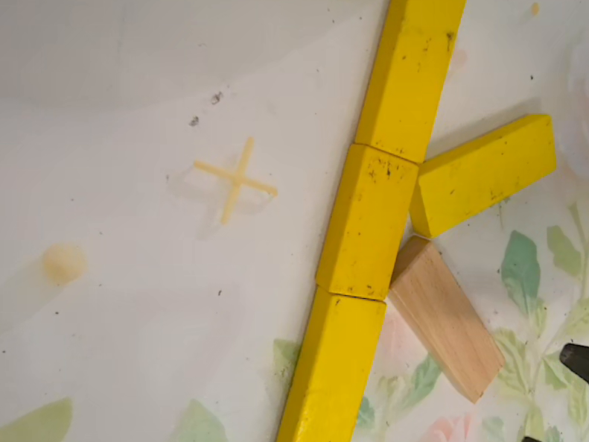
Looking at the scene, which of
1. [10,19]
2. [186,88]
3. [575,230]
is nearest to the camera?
[10,19]

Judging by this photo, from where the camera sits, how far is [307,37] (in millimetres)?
204

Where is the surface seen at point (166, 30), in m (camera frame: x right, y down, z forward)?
(-0.041, -0.061, 0.186)

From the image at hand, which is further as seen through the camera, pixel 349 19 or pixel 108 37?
pixel 349 19

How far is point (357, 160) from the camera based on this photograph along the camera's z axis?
0.689 ft

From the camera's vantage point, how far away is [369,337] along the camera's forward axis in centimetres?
22.0

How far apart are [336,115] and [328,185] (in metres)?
0.028

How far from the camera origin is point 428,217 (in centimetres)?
22.3

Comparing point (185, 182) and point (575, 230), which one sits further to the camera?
point (575, 230)

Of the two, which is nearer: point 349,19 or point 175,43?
point 175,43

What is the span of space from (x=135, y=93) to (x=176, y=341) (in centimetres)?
8.6

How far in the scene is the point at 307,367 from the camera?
0.216 metres

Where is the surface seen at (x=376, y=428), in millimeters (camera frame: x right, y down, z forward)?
(42, 97, 249)

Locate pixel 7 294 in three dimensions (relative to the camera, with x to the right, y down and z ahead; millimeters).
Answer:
(-87, 22, 184)

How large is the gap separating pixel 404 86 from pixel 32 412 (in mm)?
174

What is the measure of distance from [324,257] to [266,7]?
0.312ft

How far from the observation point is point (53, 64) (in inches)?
6.96

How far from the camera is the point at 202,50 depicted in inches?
7.53

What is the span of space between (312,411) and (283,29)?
0.479ft

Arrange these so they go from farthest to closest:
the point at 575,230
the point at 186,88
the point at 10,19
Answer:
the point at 575,230
the point at 186,88
the point at 10,19

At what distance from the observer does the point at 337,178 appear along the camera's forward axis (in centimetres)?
21.8

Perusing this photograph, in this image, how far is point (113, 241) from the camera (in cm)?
19.1

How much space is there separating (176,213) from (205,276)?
25 millimetres
